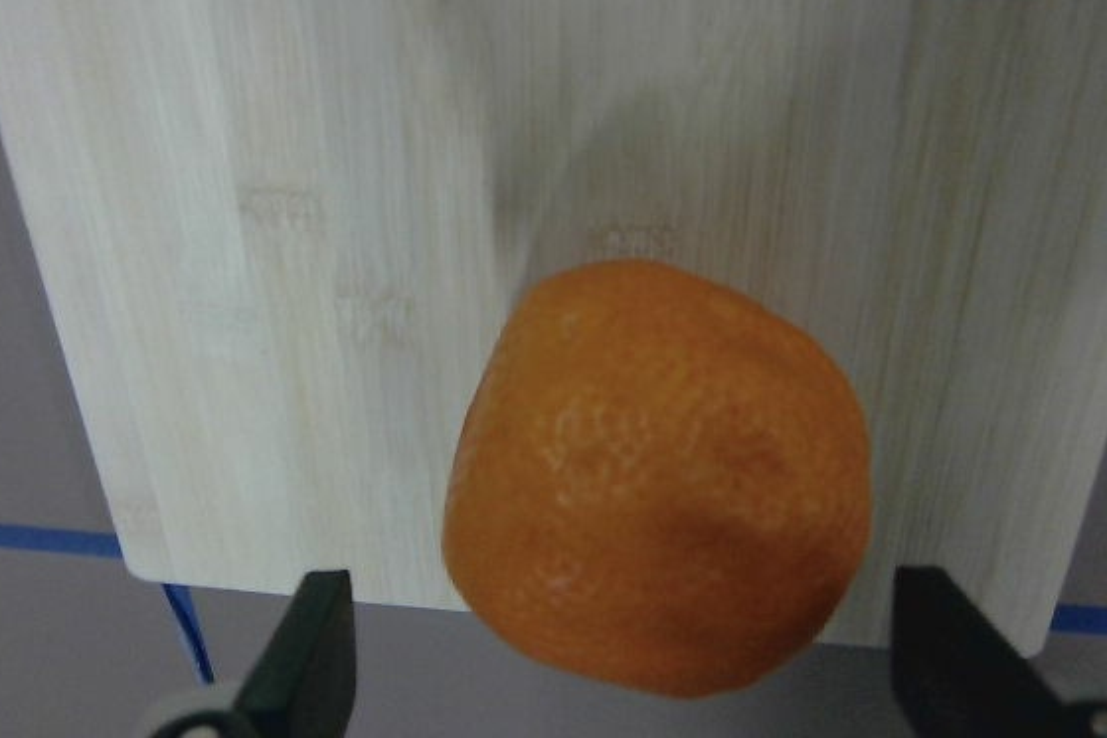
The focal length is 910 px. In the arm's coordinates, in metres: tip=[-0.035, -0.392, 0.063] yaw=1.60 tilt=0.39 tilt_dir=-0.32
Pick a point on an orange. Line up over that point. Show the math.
Orange: pixel (655, 515)
Where the gripper would land: (615, 594)
Error right in the picture ≈ 0.006 m
Error up in the picture ≈ 0.030 m
Picture right, in the arm's axes = (cos(yaw), sin(yaw)) = (cos(1.60), sin(1.60)) = (-0.029, 1.000)
Picture up, in the arm's axes = (-sin(yaw), cos(yaw)) = (-1.000, -0.029)
Move = error right × picture right + error up × picture up = 0.006 × (-0.029, 1.000) + 0.030 × (-1.000, -0.029) = (-0.030, 0.005) m
New position = tip + move = (-0.035, -0.392) + (-0.030, 0.005) = (-0.065, -0.387) m
Length of the move = √((-0.030)² + 0.005²) = 0.030 m
Lined up before moving (within 0.02 m)? 0.030 ≥ 0.02, so no
